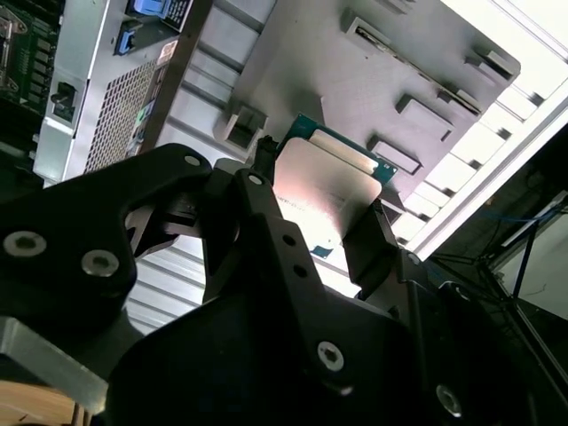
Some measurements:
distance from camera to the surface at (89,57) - 6.4 inches
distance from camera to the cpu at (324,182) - 5.9 inches
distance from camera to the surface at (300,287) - 3.0 inches
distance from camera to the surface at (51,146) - 7.4 inches
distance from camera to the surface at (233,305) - 3.0 inches
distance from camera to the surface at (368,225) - 5.8 inches
